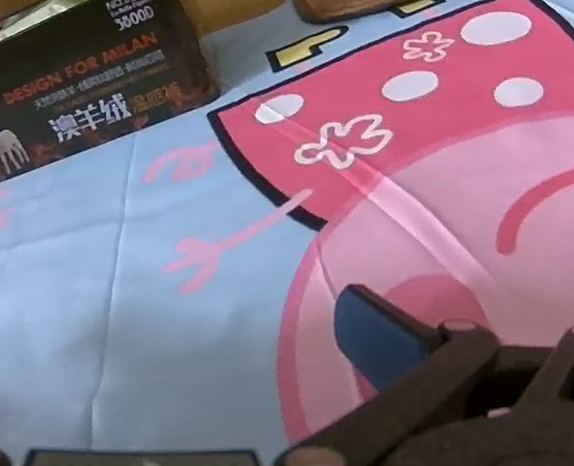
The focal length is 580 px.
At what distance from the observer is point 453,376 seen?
0.270ft

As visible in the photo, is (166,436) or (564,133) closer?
(166,436)

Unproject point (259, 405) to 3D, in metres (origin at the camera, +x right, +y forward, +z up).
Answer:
(-0.006, 0.166, -0.050)

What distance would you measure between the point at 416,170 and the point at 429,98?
5.2 centimetres

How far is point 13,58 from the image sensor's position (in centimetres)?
29.3

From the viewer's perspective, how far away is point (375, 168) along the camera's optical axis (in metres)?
0.23

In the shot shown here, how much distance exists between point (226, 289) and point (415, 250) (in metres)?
0.07

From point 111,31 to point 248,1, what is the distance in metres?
0.20

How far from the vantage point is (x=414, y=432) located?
71 millimetres

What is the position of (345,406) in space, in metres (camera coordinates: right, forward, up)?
(0.018, 0.157, -0.048)

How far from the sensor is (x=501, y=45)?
27.2 centimetres

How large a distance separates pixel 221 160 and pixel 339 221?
0.272 ft

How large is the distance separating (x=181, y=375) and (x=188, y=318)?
2.4cm

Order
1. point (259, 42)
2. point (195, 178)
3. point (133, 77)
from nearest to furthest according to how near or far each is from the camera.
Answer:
point (195, 178), point (133, 77), point (259, 42)

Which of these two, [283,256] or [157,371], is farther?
[283,256]

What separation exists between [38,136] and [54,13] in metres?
0.07

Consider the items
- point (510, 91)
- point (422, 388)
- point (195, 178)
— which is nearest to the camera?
point (422, 388)

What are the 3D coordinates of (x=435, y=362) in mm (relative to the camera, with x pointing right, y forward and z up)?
(23, 86, -20)

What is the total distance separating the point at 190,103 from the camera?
32.7 centimetres

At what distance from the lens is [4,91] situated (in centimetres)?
30.4

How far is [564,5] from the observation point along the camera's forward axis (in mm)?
279

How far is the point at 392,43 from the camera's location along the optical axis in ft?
1.01

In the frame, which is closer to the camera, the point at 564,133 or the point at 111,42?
the point at 564,133
